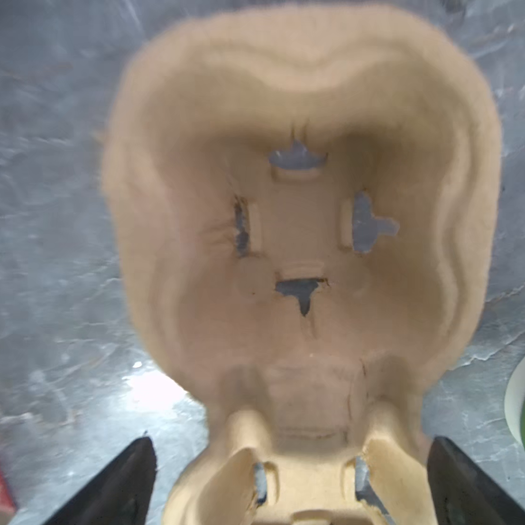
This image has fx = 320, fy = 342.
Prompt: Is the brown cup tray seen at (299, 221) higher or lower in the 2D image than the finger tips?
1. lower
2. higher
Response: 2

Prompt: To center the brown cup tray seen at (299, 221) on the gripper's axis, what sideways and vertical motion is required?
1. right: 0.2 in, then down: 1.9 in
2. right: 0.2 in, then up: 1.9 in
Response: 2

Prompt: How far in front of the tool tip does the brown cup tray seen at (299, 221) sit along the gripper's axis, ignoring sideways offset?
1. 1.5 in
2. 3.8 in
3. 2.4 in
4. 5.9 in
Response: 3

